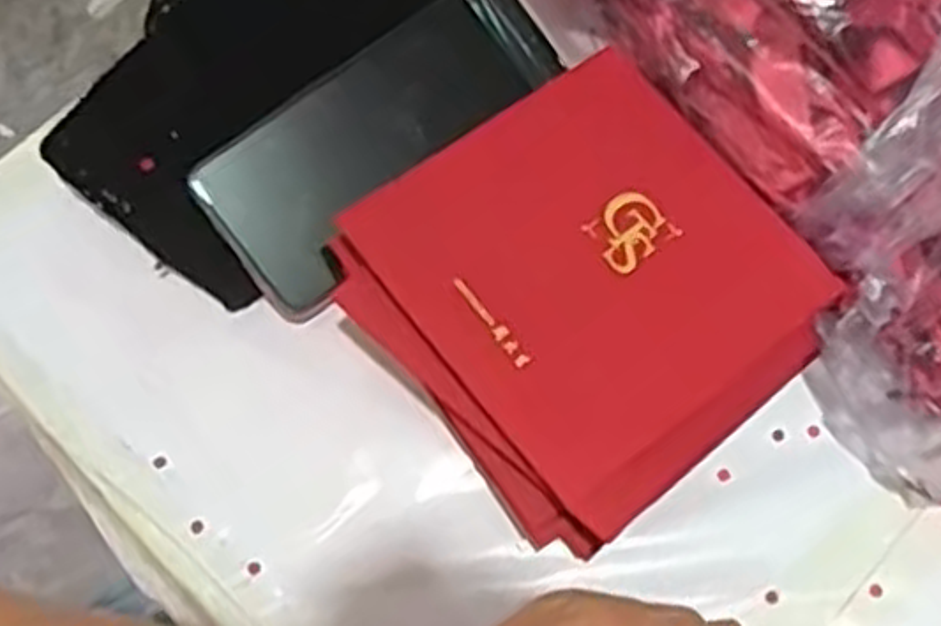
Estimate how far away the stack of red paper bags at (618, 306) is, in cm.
46.3
